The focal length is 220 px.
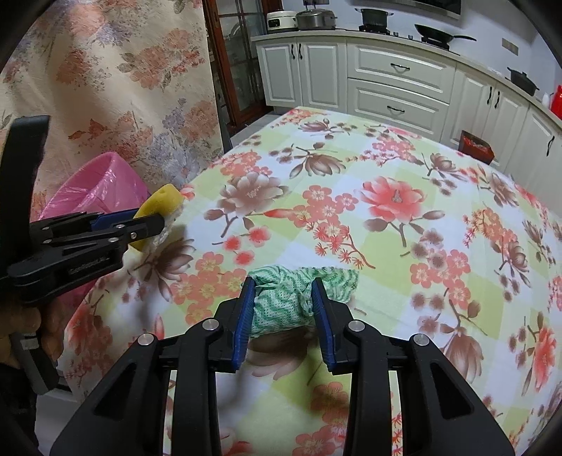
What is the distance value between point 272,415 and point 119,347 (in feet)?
0.527

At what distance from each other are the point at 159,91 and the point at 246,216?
1.398ft

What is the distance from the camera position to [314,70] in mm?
1269

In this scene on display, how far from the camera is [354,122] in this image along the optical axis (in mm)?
337

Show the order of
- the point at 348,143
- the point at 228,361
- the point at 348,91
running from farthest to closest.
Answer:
1. the point at 348,91
2. the point at 348,143
3. the point at 228,361

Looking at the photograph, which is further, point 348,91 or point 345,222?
point 348,91

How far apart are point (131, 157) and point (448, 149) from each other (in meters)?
0.613

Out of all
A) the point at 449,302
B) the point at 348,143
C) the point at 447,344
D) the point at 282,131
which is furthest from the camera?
the point at 282,131

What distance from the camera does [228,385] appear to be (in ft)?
0.417

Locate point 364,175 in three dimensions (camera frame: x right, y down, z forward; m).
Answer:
(0.099, -0.068, 0.244)

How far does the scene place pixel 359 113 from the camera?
136.3 centimetres

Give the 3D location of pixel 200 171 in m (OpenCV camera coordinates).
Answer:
(-0.236, -0.174, 0.575)

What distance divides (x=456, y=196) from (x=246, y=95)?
2.069 m

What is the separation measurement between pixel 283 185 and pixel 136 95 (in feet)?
1.330

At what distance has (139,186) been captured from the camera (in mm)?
282

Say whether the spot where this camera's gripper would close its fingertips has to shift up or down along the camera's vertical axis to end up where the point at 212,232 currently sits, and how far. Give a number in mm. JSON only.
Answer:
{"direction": "up", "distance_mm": 36}

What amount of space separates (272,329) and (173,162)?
0.498 meters

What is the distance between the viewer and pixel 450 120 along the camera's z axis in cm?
96.9

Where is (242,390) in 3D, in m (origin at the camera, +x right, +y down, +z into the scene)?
(-0.029, 0.115, 0.124)

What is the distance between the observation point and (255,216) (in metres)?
0.225

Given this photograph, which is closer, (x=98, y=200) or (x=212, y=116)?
(x=98, y=200)

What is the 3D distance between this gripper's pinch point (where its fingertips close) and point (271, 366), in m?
0.061

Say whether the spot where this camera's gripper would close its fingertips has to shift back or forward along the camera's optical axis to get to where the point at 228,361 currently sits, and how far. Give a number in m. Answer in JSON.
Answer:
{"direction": "back", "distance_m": 0.069}

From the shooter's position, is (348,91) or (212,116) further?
(348,91)

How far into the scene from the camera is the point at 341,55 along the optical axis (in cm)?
107.2

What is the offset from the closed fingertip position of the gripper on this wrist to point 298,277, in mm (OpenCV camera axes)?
(8, -9, 1)

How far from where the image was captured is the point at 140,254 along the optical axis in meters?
0.215
